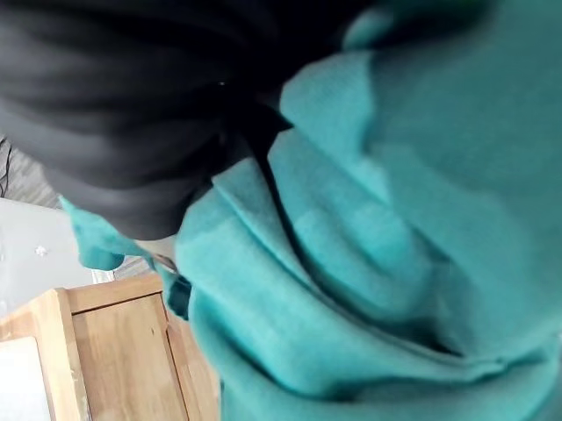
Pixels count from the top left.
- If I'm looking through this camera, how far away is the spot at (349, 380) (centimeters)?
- Roughly 6.2 cm from the viewpoint.
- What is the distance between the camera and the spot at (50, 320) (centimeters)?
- Approximately 41.6 cm.
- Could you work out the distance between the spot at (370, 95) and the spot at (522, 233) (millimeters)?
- They're about 36 mm apart.
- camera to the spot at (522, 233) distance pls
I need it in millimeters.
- I'd estimate 48 mm.
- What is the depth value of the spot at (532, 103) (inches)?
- Depth: 1.7 in.
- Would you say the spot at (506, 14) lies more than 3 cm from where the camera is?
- yes
